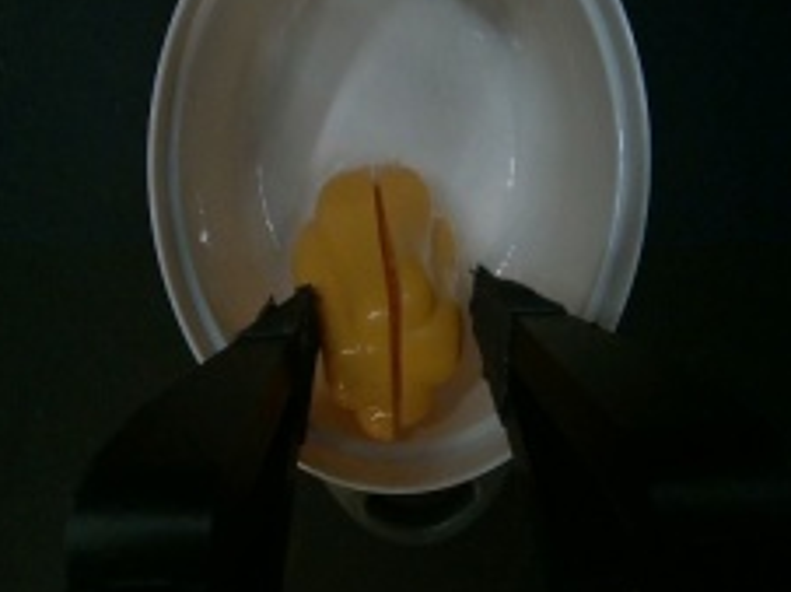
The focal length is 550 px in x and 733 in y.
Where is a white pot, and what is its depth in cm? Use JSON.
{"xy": [421, 1], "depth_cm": 18.0}
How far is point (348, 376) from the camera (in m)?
0.134
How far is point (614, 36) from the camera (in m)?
0.127
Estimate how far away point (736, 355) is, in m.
0.191
